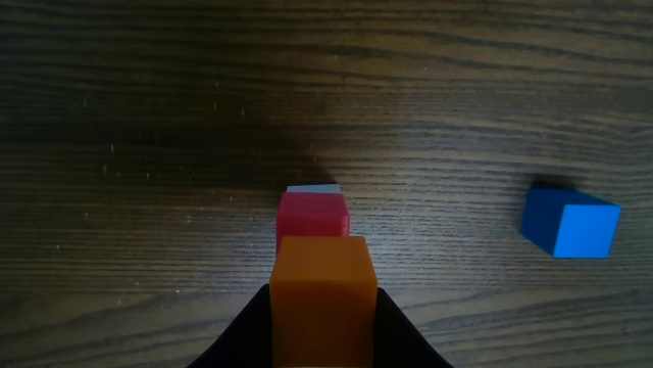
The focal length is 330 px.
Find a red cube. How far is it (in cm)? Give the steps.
Pixel: (313, 216)
Opposite edges: (276, 219), (346, 205)
Size in pixels = √((346 − 276)² + (219 − 205)²) = 71 px
Actual size ≈ 2.7 cm
Depth = focal length × actual size / size in pixels = 330 × 2.7 / 71 = 12.5 cm
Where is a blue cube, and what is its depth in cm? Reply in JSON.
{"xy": [571, 225], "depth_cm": 14.7}
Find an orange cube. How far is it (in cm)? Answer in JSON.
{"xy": [323, 291], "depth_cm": 7.9}
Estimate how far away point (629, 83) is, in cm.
15.8
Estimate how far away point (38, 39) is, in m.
0.145
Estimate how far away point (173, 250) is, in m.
0.172
